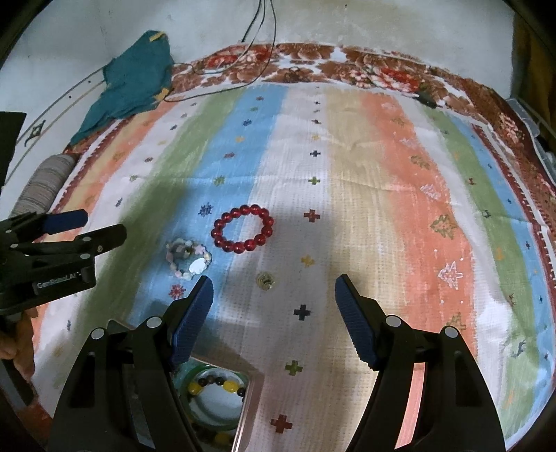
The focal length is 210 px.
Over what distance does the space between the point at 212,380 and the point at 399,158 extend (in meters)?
0.407

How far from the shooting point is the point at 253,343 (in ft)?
0.607

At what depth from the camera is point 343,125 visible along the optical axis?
1.225ft

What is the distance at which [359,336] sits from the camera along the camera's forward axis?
0.262ft

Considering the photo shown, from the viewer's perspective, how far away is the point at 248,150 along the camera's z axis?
34.5 cm

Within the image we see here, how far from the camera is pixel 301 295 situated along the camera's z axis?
0.681 feet

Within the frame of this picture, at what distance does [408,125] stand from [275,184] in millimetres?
351

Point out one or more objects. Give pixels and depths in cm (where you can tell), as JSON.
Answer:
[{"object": "square tin", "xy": [222, 393], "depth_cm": 15.4}, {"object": "red bead bracelet", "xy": [243, 228]}, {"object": "pale pastel bead bracelet", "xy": [188, 258]}]

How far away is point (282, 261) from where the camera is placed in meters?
0.230

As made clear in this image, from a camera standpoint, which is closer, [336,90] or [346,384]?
[346,384]

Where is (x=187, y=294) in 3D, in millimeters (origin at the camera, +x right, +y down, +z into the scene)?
(-101, 76, 218)

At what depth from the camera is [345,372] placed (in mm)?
157

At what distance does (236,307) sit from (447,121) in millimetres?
669

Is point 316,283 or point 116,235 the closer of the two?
point 116,235

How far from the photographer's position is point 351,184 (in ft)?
0.915

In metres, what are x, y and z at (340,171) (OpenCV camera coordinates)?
(0.092, -0.080, 0.295)

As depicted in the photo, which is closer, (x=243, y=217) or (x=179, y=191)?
(x=243, y=217)

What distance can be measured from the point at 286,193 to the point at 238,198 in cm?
6.6
